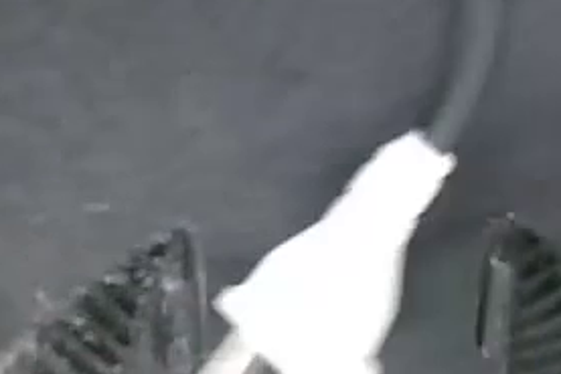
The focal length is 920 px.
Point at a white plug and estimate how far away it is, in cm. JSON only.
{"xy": [327, 300], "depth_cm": 14.0}
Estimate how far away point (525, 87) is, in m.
0.136
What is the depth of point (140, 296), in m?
0.111
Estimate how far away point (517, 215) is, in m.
0.145
